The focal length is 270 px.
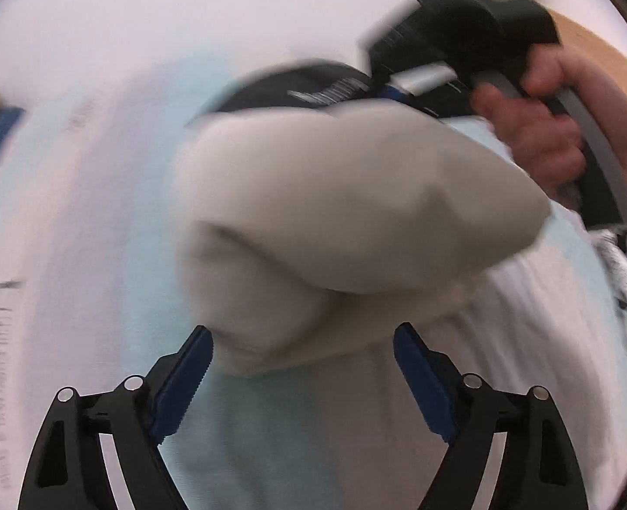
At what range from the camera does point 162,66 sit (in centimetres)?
44.9

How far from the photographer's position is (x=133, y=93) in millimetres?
379

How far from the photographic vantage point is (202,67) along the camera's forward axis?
17.74 inches

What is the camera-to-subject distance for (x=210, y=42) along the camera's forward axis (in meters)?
0.549

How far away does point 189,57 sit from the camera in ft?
1.582

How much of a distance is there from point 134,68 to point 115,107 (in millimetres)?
241

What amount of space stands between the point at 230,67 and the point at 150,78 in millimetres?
189

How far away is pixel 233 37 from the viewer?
22.59 inches

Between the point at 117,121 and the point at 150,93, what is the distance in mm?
102

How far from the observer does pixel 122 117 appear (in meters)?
0.335

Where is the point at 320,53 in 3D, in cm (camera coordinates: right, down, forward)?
(2.2, -51.3, 53.8)

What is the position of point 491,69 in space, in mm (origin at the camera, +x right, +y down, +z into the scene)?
(96, -99, 91)

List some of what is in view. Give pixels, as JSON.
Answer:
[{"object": "jacket", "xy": [348, 205]}]

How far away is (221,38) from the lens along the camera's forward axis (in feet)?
1.858
